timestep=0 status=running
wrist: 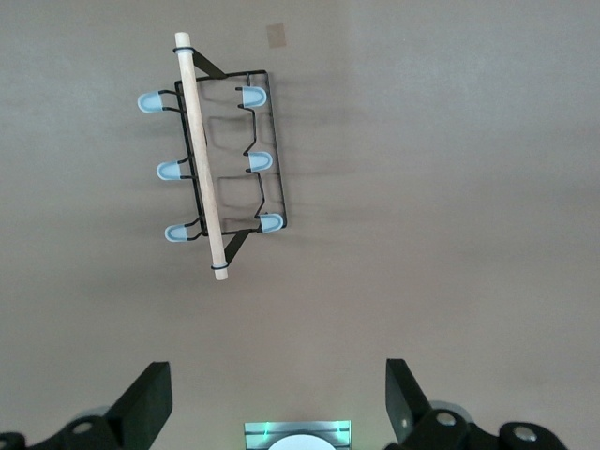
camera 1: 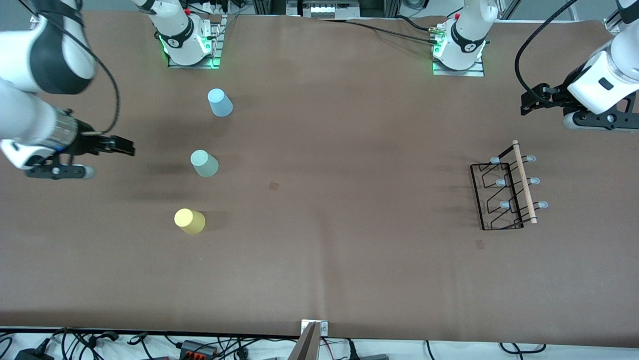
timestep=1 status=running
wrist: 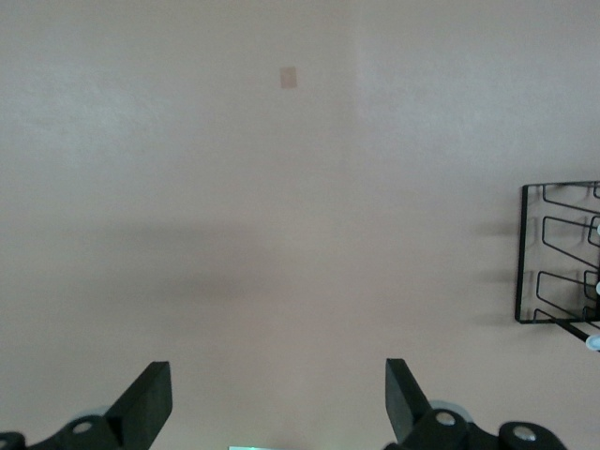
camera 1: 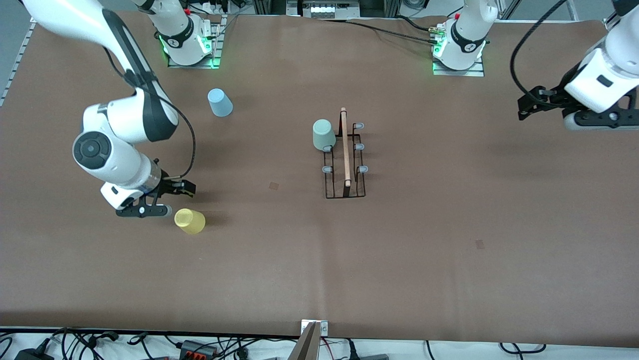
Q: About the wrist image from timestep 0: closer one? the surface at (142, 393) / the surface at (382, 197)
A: surface at (142, 393)
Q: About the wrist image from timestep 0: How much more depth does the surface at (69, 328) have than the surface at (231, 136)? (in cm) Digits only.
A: 8.0
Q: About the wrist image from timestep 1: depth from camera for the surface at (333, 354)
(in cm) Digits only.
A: 61.8
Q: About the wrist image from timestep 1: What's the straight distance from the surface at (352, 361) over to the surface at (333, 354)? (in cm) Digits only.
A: 3.6
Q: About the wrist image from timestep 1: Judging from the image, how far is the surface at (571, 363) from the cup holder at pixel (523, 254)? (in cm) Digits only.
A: 21.4
